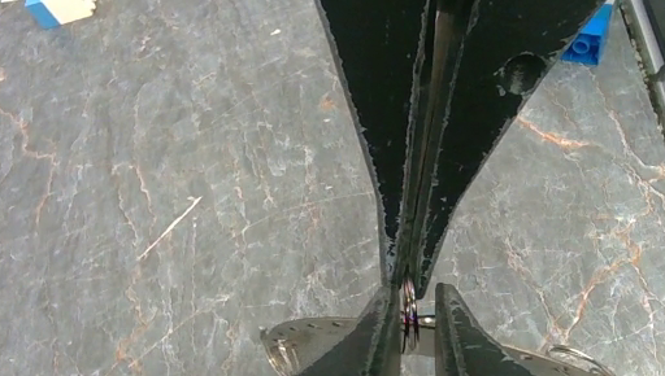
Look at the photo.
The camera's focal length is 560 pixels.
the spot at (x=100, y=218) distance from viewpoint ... 505 mm
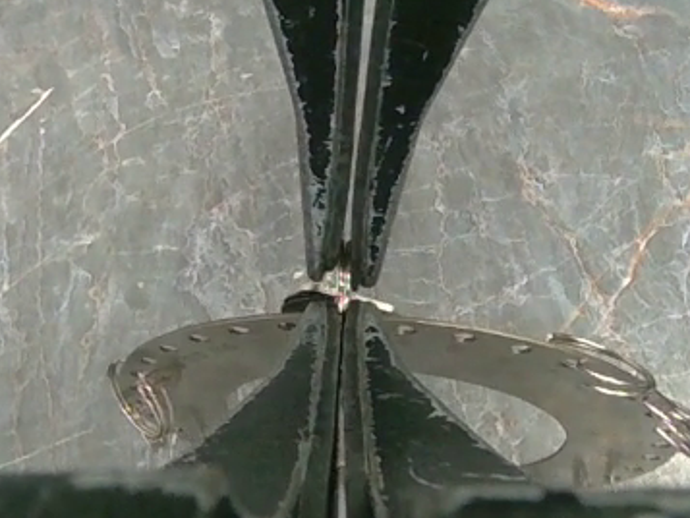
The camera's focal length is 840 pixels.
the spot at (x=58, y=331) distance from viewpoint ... 382 mm
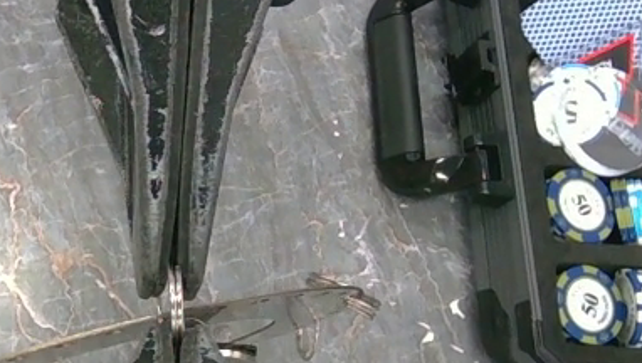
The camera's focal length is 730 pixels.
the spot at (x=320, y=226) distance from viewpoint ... 403 mm
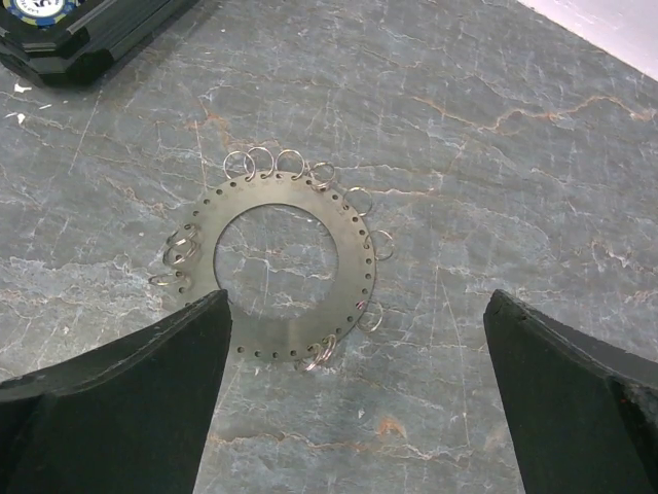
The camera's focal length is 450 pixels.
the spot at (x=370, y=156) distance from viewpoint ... 357 mm
